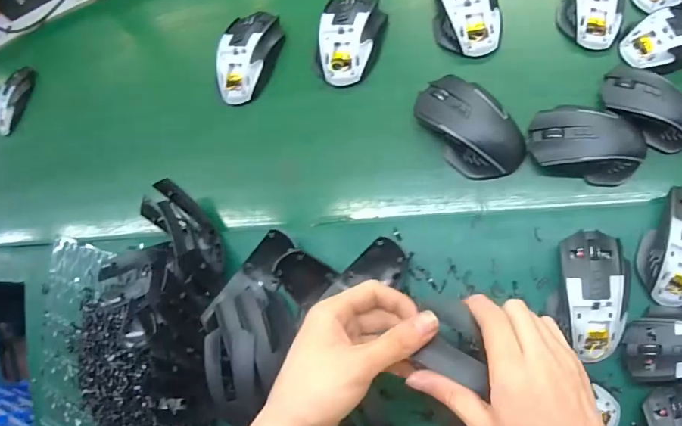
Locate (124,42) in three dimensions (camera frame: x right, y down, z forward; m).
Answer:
(-0.381, -0.270, 0.682)

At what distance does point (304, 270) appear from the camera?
0.419 m

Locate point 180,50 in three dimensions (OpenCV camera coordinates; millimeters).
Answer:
(-256, -234, 644)

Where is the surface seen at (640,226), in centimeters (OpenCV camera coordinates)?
(28.5, 1.3, 38.2)

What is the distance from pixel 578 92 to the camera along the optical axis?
16.59 inches

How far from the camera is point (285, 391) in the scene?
0.279 metres

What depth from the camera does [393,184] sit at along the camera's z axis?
46.1 centimetres

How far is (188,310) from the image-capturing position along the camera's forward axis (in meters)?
0.464

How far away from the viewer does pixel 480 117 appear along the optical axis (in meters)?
0.406

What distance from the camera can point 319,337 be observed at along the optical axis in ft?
0.956

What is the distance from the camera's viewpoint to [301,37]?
0.597 metres

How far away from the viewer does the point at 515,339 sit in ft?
0.856
